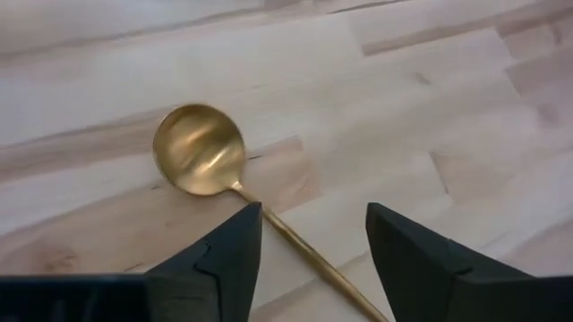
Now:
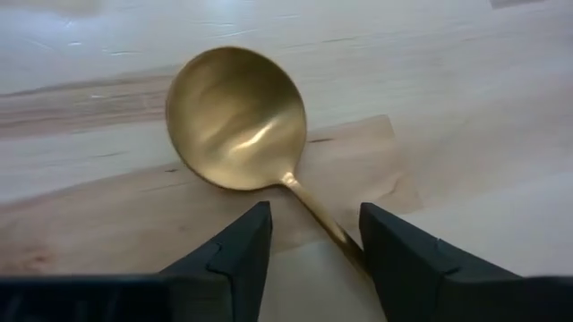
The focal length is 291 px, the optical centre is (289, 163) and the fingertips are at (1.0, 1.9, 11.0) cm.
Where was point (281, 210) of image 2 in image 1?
[233, 206]
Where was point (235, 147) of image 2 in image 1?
[202, 168]
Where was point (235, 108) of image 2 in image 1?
[200, 144]
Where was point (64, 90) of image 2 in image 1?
[67, 136]
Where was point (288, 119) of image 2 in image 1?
[234, 147]
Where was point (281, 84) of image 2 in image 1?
[229, 126]
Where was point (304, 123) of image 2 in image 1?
[243, 148]
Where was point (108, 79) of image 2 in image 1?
[99, 125]
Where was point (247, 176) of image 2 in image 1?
[211, 186]
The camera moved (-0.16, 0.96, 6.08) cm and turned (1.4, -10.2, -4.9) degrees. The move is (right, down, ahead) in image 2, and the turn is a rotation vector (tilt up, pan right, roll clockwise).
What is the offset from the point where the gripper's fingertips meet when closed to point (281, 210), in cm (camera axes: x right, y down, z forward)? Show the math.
Same point in image 1: (233, 206)
Lens distortion: small
Without the rotation = (233, 206) rotated by (-1.4, 10.2, 4.9) degrees = (282, 210)
Parallax in x = 282 - 281 = 1 px, too small to triangulate
Depth by eye ~ 10.9 cm
Right of the camera = (x - centre x) * depth / focal length = (281 - 289) * 10.9 / 291 = -0.3 cm
Down from the camera = (y - centre y) * depth / focal length = (210 - 163) * 10.9 / 291 = 1.8 cm
Offset = (right, down, depth) - fingertips = (-0.3, 1.8, 10.9) - (1.0, 1.9, 11.0) = (-1.3, -0.1, -0.1) cm
Would the fingertips close on that exact spot? yes
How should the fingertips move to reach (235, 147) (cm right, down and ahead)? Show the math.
Same point in image 1: (202, 168)
Lens distortion: small
Without the rotation = (202, 168) rotated by (-1.4, 10.2, 4.9) degrees = (256, 170)
Parallax in y = 170 - 147 = 23 px
Pixels from centre = 170 - 163 = 7 px
Depth = (focal length * move down - pixels from centre * move ahead) / parallax = (291 * 0.96 - 7 * 6.08) / 23 = (279.36 - 42.56) / 23 = 236.8 / 23 = 10.3 cm
Right of the camera = (x - centre x) * depth / focal length = (235 - 289) * 10.3 / 291 = -1.9 cm
Down from the camera = (y - centre y) * depth / focal length = (147 - 163) * 10.3 / 291 = -0.6 cm
Offset = (right, down, depth) - fingertips = (-1.9, -0.6, 10.3) - (1.0, 1.9, 11.0) = (-2.9, -2.5, -0.7) cm
Would the fingertips close on that exact spot? no
